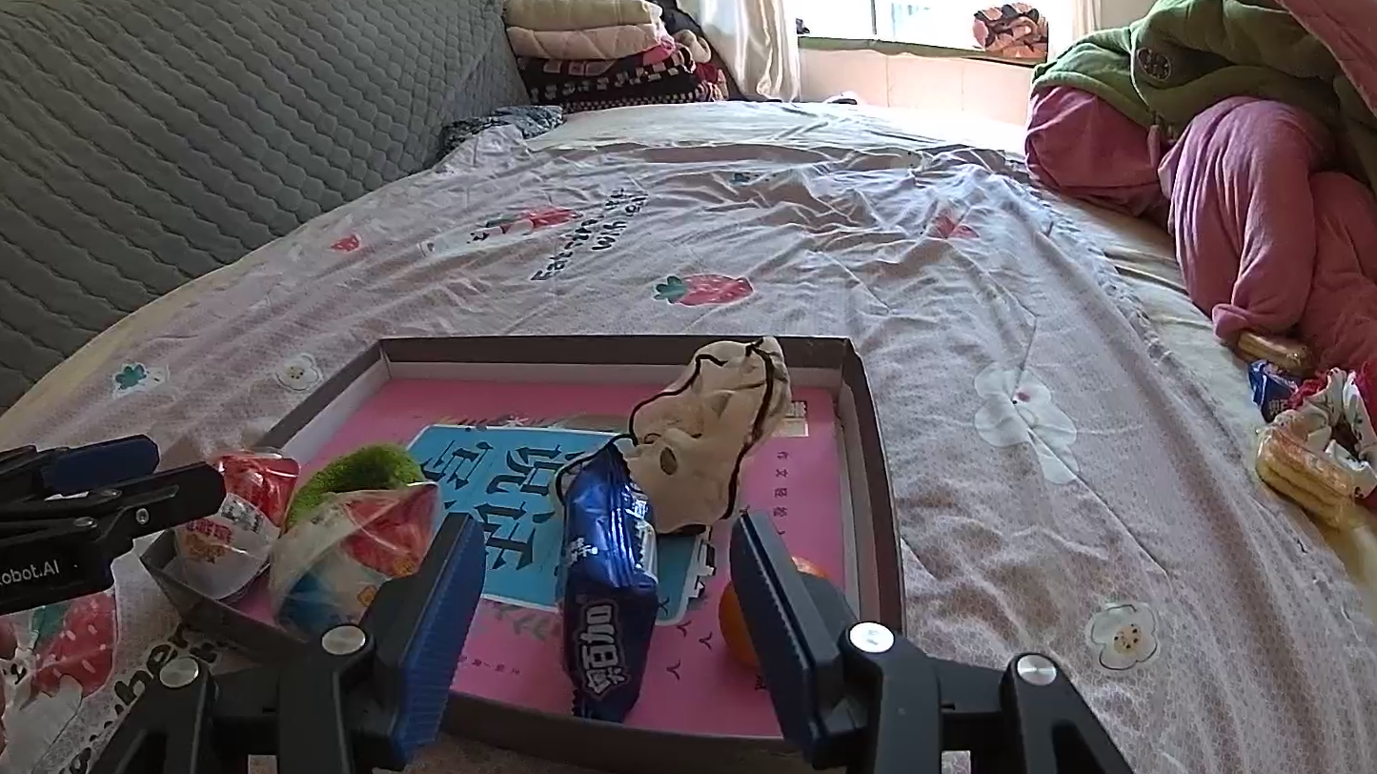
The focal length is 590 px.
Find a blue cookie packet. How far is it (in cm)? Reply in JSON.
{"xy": [609, 595], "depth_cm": 14.1}
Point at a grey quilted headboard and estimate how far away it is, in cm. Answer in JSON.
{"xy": [142, 137], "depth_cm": 59.9}
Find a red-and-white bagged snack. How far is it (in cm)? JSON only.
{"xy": [232, 528], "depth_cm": 20.3}
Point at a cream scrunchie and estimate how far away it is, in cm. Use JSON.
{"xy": [714, 433], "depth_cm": 19.5}
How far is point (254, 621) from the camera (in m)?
0.165
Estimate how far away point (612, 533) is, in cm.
15.5
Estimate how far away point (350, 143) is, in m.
1.035
